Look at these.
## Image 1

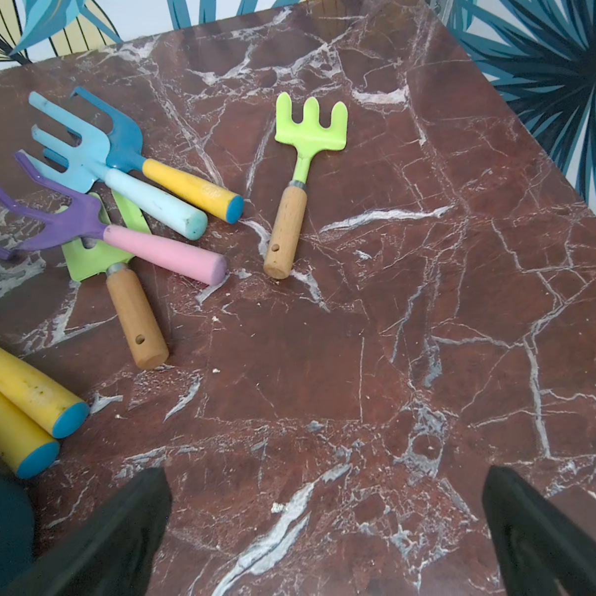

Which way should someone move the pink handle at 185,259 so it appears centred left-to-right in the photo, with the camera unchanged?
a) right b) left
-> a) right
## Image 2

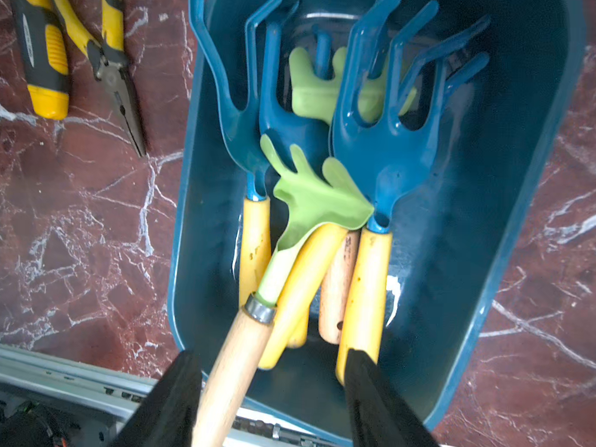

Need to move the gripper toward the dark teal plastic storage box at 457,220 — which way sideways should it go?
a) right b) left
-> a) right
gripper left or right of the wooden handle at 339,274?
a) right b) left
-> b) left
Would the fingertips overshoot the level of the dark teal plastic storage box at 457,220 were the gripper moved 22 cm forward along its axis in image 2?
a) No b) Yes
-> b) Yes
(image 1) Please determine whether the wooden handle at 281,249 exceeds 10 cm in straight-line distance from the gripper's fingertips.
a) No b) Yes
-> b) Yes
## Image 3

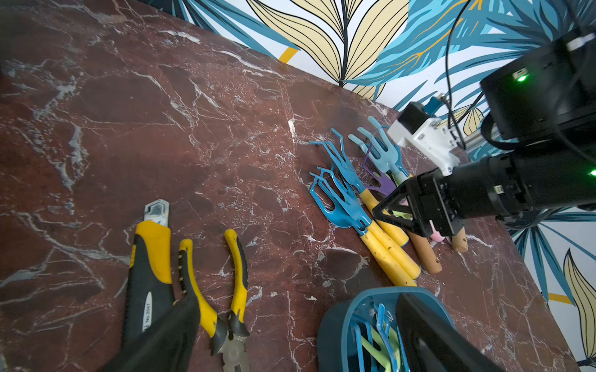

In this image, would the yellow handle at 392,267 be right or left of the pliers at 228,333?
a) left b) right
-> b) right
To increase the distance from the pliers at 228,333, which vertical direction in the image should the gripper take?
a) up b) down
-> a) up
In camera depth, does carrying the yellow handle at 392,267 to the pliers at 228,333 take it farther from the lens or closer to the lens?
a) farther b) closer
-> b) closer
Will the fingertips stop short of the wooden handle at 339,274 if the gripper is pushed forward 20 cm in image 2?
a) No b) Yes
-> a) No
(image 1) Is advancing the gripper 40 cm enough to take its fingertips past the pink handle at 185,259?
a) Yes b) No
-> a) Yes
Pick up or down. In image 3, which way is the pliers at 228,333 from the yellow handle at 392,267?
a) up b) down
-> b) down
